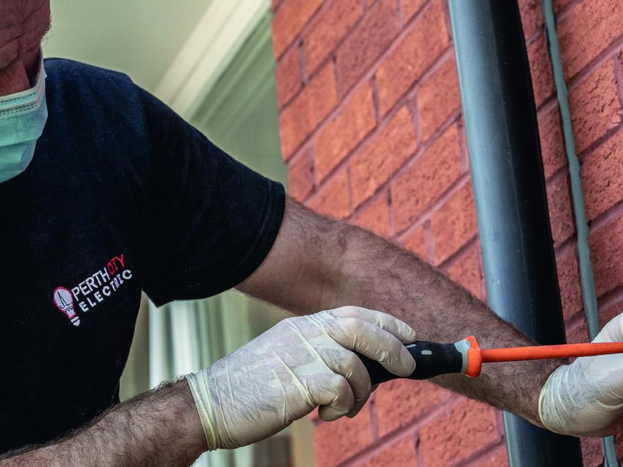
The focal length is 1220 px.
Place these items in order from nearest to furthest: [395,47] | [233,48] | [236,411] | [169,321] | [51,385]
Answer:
1. [236,411]
2. [51,385]
3. [395,47]
4. [233,48]
5. [169,321]

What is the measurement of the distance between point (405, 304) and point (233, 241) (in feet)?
0.99

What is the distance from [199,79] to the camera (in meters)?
3.89

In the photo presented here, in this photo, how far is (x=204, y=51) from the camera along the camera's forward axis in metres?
3.79

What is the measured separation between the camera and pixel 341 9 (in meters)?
2.59

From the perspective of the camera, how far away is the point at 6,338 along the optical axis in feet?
5.89

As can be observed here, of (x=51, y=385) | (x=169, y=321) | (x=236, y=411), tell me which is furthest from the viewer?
(x=169, y=321)

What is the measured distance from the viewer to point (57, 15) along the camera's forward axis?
356 cm

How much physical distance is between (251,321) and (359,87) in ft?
6.38

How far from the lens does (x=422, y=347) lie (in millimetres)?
1404

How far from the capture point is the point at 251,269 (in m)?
1.93

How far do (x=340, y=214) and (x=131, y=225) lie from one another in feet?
2.21

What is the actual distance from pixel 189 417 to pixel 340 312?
0.23 meters

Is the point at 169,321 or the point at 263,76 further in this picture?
the point at 169,321

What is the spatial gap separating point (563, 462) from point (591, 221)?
37cm

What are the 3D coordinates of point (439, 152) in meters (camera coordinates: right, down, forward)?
(0.23, -0.14, 2.16)

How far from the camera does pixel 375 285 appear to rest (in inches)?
73.3

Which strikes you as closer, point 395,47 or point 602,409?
point 602,409

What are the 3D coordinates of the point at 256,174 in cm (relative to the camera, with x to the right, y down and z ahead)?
(-9, -10, 202)

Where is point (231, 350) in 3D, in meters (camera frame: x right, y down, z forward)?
(-0.28, 0.42, 4.38)

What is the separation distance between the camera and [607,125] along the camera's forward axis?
1771mm

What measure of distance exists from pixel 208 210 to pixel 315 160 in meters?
0.71
